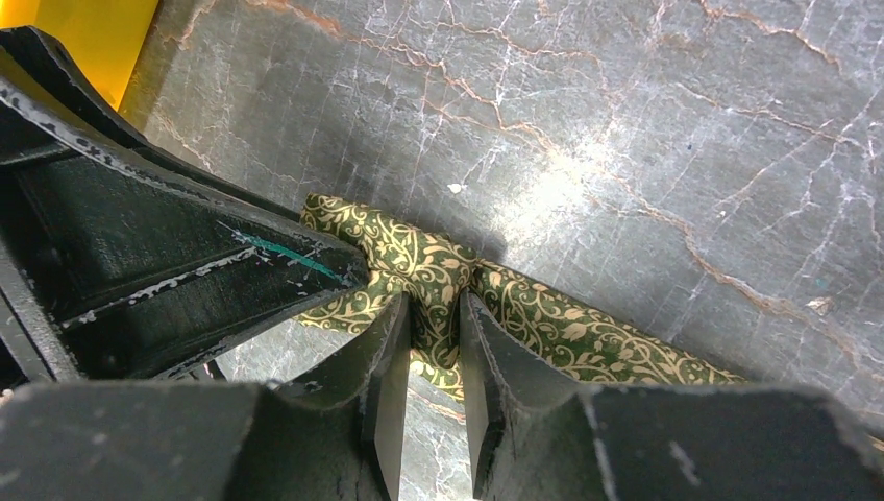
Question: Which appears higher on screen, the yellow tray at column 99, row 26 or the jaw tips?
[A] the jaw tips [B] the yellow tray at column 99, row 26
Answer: [B] the yellow tray at column 99, row 26

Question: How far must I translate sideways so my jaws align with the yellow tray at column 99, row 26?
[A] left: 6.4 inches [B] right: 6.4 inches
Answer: [A] left: 6.4 inches

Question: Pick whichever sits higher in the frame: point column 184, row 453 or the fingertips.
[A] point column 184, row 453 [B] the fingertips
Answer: [B] the fingertips

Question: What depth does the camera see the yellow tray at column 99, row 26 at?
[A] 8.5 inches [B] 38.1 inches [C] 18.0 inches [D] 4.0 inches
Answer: [A] 8.5 inches

